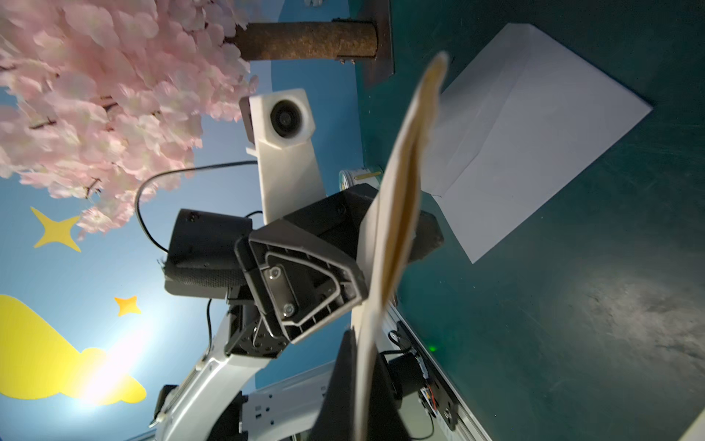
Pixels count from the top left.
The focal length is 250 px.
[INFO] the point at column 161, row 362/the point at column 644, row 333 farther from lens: the point at column 161, row 362
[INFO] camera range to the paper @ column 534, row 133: 8.6 in
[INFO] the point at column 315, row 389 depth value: 16.3 in
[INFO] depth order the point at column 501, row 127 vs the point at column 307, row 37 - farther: the point at column 307, row 37
